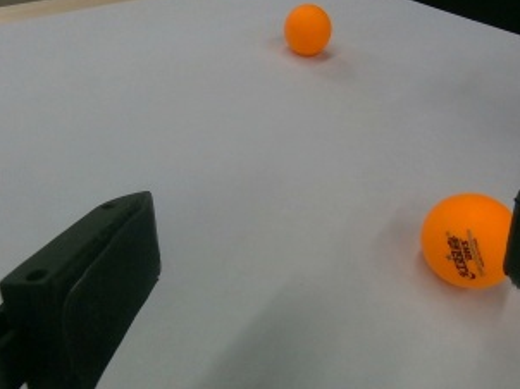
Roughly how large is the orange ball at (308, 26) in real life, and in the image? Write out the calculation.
Physical span ≈ 4.0 cm
Edges: (308, 4), (308, 55)
Apparent span = 55 - 4 = 51 px
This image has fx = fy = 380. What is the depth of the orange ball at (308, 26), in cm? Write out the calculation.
Depth = focal length * physical span / apparent span = 380 * 4.0 / 51 = 29.8 cm
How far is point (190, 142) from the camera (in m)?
0.22
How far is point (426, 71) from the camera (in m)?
0.33
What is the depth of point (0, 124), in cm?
21.8
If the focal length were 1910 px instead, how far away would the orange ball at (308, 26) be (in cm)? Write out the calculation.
Depth = focal length * physical span / apparent span = 1910 * 4.0 / 51 = 149.8 cm
